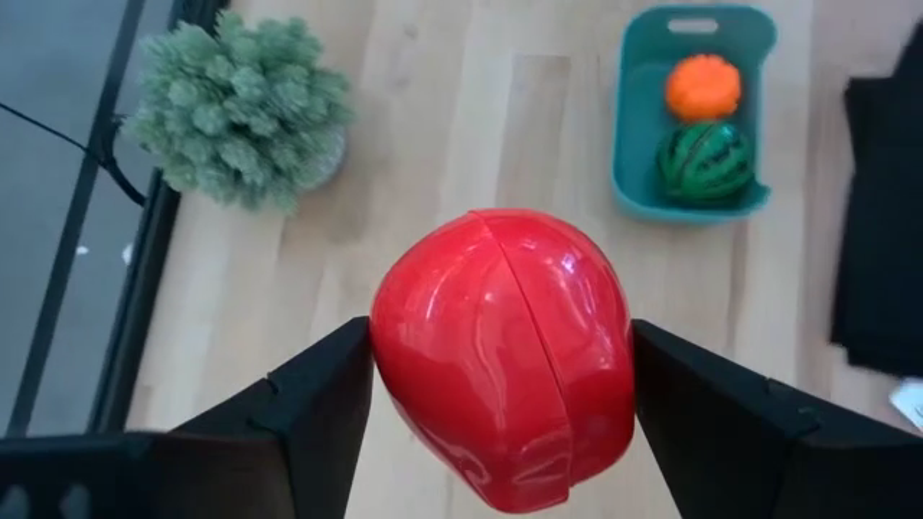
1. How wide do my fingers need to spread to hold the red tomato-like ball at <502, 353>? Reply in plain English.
My estimate is 0.053 m.
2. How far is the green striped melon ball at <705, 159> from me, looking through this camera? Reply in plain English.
Approximately 0.314 m.
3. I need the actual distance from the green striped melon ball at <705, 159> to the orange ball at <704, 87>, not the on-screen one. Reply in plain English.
I'd say 0.066 m.
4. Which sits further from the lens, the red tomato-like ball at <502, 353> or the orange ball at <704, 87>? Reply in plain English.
The orange ball.
